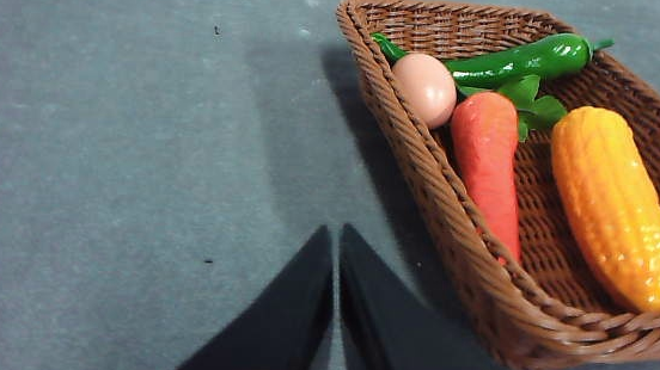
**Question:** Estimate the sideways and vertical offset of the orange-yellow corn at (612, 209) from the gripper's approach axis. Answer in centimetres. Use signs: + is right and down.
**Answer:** +13.5, +6.9

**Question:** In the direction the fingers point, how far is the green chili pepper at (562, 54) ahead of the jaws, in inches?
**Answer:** 11.0

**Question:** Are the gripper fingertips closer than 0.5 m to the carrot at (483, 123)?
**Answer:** Yes.

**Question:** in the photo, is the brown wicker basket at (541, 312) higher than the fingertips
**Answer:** No.

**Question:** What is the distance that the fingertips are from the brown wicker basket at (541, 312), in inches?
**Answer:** 4.1

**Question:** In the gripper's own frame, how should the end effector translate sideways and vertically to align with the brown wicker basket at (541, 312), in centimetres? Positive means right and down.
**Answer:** +6.9, +6.1

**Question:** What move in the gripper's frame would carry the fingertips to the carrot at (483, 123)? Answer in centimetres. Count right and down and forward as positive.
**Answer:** +8.5, +4.8, +19.1

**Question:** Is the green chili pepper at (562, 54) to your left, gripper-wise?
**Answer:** No.

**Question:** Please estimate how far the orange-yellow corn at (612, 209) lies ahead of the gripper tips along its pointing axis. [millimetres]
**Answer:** 129

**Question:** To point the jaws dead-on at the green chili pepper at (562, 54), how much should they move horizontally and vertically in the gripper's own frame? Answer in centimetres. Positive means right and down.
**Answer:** +16.3, +3.0

